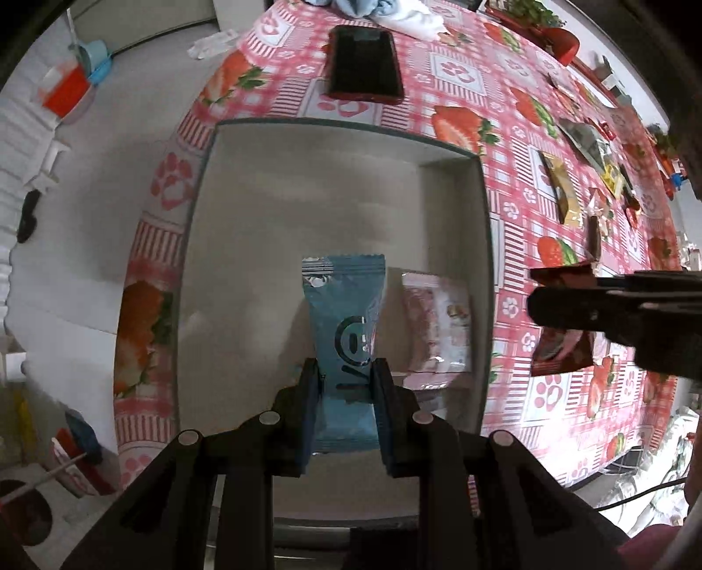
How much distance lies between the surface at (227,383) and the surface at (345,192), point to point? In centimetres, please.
~16.7 cm
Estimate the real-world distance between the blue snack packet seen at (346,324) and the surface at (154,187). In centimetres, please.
~17.1 cm
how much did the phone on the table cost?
i can't tell the phone's price from a photo.
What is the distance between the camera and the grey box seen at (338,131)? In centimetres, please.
~17.5 cm
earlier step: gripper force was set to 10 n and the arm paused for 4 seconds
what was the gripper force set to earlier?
the gripper force was set to 10 n.
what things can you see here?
an open box, snack packets, a phone, a patterned tablecloth and black grippers
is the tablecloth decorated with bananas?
no, the fruit printed on the tablecloth is strawberries.
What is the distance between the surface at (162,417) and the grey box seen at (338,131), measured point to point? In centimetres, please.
~26.1 cm
